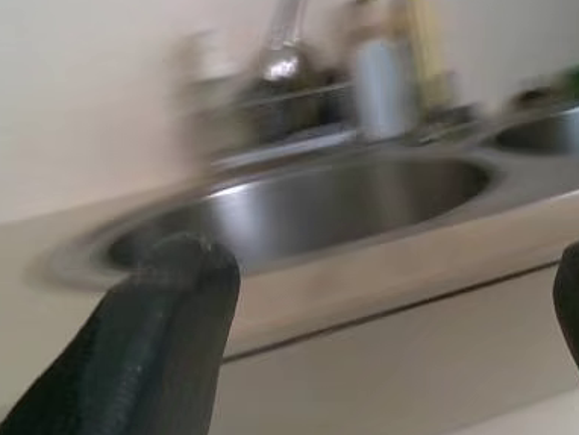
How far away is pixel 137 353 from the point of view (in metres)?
0.07

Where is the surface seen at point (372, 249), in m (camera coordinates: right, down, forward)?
(0.047, 0.018, 0.350)

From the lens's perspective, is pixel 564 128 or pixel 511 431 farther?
pixel 564 128

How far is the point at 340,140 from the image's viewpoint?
780mm

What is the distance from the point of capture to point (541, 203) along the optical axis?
1.180ft

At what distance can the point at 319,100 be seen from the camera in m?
0.77

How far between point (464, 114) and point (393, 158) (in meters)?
0.17

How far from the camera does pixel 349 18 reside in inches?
31.90

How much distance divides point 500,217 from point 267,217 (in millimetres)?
410

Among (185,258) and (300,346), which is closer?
(185,258)

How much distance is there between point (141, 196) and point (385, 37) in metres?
0.37

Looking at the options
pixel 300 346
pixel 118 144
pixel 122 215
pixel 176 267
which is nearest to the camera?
pixel 176 267

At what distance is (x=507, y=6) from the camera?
2.720 feet

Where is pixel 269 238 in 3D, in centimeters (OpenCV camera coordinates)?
(-2.3, 2.4, 73.2)

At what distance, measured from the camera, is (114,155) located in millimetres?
812

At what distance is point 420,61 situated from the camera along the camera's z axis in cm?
77.6

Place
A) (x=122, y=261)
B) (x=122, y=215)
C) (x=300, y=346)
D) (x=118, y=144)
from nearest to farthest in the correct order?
(x=300, y=346)
(x=122, y=261)
(x=122, y=215)
(x=118, y=144)

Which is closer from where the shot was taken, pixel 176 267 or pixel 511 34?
pixel 176 267

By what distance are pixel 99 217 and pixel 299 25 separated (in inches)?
13.88

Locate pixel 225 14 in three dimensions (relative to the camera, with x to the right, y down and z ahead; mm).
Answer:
(-83, -263, 797)

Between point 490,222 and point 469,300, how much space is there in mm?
78

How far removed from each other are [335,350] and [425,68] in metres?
0.58

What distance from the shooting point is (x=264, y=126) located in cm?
77.2
